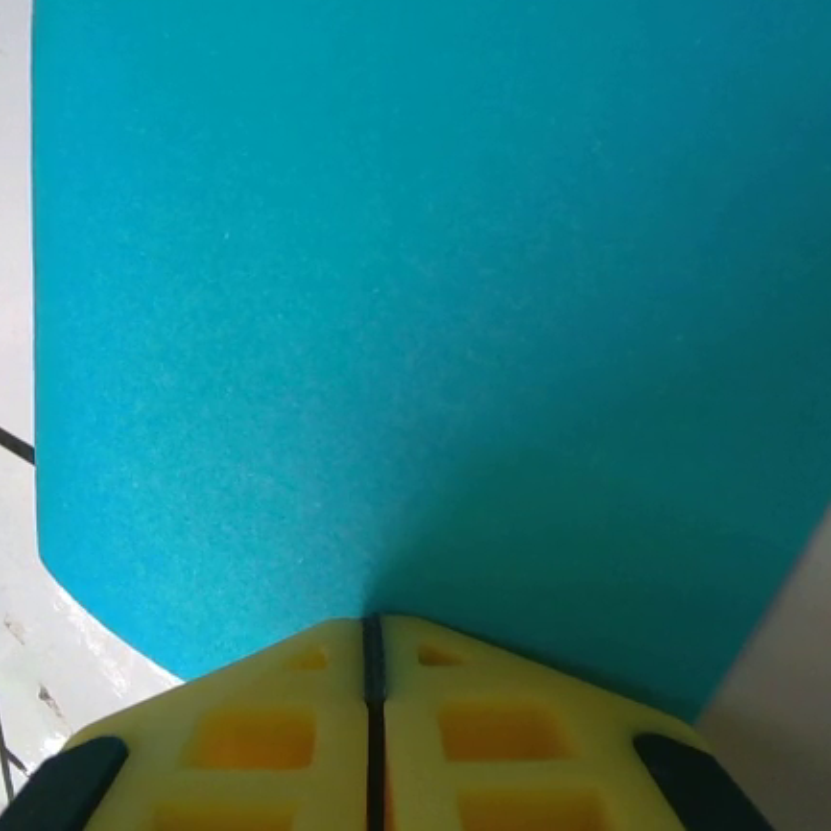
[request] In this picture, the teal paper sheet at x=501, y=260 is left of the gripper or right?
(A) left
(B) right
[reply] B
[request] To aim straight at the teal paper sheet at x=501, y=260, how far up or down in the end effector's frame should the gripper travel?
(A) down by 5cm
(B) up by 5cm
[reply] B
